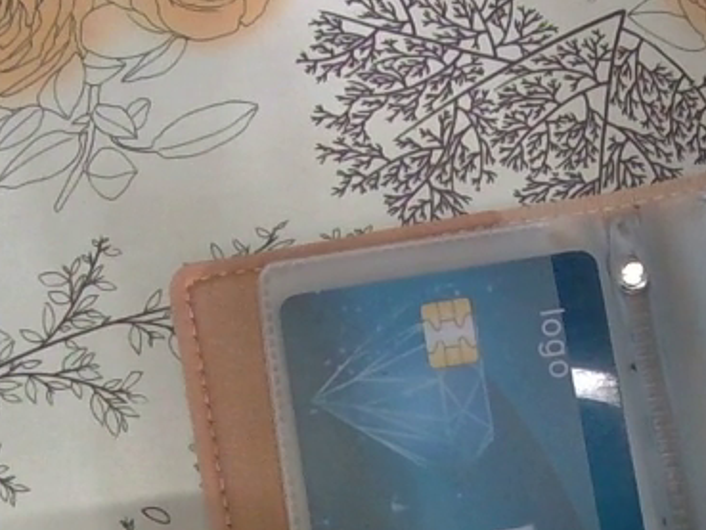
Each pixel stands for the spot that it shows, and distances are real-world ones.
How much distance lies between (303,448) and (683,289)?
7.3 cm

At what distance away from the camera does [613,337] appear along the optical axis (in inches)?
4.78

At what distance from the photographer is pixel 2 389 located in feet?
0.458

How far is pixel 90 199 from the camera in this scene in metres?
0.144

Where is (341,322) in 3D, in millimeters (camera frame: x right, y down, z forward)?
(-2, 10, 126)

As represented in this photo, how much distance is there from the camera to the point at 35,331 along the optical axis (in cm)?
14.1

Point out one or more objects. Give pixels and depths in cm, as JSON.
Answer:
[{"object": "card holder", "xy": [226, 490], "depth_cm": 13.0}]

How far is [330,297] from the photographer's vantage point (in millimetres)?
127

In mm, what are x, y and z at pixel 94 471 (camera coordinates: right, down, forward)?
(-46, 37, 135)

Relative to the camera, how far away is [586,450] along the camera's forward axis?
11.8 cm

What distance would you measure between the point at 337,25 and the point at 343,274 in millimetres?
48

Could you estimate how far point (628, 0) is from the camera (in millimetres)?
141

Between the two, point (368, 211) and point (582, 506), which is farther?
point (368, 211)

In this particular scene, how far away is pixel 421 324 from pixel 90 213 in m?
0.065

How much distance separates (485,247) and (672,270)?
0.035m

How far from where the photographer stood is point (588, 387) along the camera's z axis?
0.119 metres

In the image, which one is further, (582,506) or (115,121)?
(115,121)
